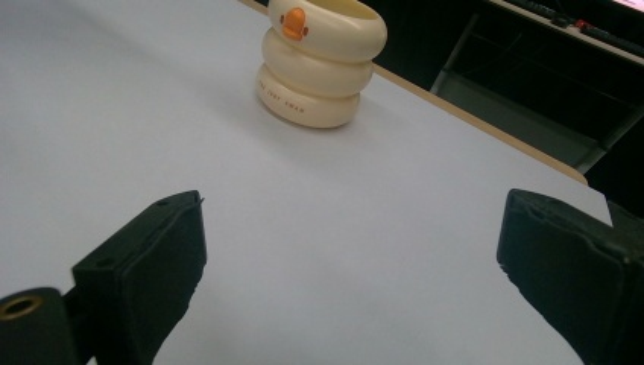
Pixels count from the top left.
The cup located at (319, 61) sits 0.259 m from the camera.
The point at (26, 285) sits 0.140 m from the camera.
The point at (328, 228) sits 0.217 m from the camera.
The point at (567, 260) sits 0.068 m from the camera.
